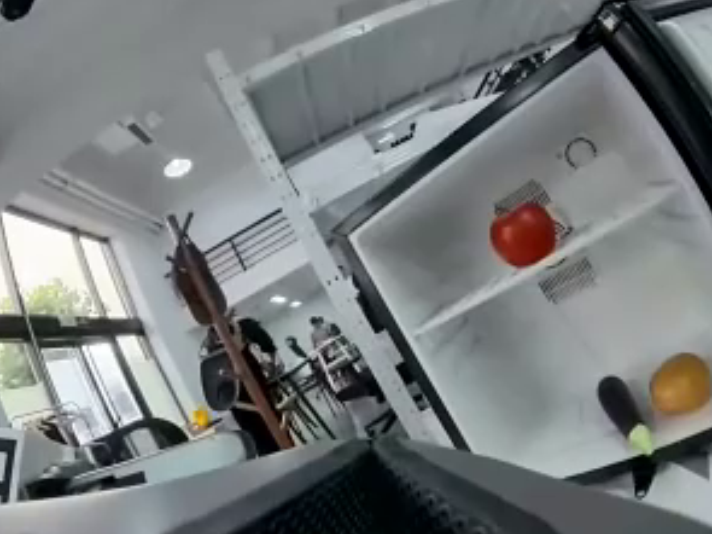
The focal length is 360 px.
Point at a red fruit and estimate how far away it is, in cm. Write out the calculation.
Location: (524, 233)
Edge pixels: (495, 251), (551, 222)
Size in the image = sqrt((551 - 495)^2 + (251 - 222)^2) = 63 px
Real size ≈ 7.4 cm
Distance from the camera = focal length * real size / size in the image = 360 * 7.4 / 63 = 42.3 cm
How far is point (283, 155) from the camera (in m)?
1.47
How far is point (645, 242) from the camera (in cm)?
47.4
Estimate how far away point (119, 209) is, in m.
5.46
